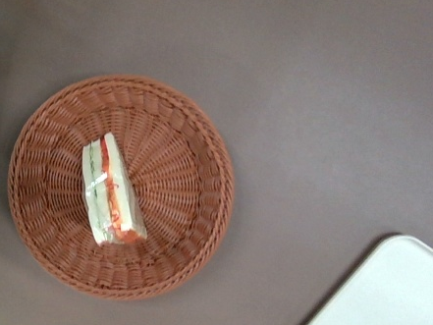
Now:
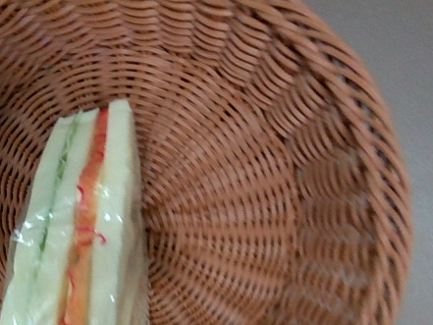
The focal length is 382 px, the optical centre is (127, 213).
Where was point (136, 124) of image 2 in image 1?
[117, 141]
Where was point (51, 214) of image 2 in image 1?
[95, 183]
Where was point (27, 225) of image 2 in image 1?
[88, 189]
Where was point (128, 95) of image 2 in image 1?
[110, 130]
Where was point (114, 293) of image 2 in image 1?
[127, 201]
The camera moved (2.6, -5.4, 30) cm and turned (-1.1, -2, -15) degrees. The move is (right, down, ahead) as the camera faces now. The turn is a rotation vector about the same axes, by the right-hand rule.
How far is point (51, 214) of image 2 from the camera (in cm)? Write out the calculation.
Same point in image 1: (95, 183)
Lens distortion: small
With the camera's turn undone = (95, 183) rotated by (1.1, 2, 15) degrees = (118, 170)
Parallax in x = 118 − 51 = 67 px
Pixels from centre = 118 − 127 = -9 px
Depth = (focal length × move right − pixels from centre × move ahead) / parallax = (382 × 2.6 − (-9) × 30) / 67 = (993.2 − (-270)) / 67 = 1263.2 / 67 = 18.9 cm
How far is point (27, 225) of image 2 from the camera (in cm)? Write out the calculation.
Same point in image 1: (88, 189)
Lens distortion: small
With the camera's turn undone = (88, 189) rotated by (1.1, 2, 15) degrees = (110, 174)
Parallax in x = 110 − 27 = 83 px
Pixels from centre = 110 − 127 = -17 px
Depth = (focal length × move right − pixels from centre × move ahead) / parallax = (382 × 2.6 − (-17) × 30) / 83 = (993.2 − (-510)) / 83 = 1503.2 / 83 = 18.1 cm
